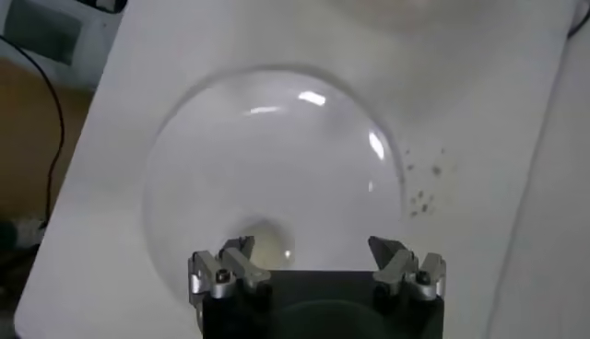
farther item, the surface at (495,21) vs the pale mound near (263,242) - the surface at (495,21)
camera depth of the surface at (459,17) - 433mm
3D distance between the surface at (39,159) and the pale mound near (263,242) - 1027mm
